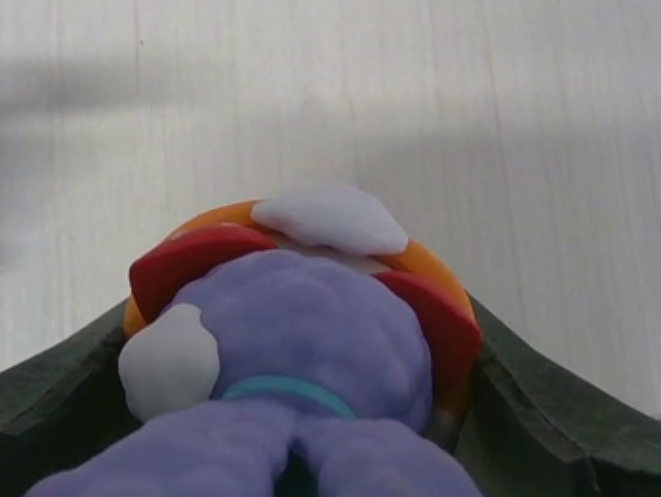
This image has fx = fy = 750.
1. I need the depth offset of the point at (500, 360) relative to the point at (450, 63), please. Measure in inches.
about -2.4 inches
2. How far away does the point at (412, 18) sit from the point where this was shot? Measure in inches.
about 6.4 inches
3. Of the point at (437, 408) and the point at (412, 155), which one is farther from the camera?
the point at (412, 155)
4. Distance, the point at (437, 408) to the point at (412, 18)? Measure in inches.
about 3.5 inches
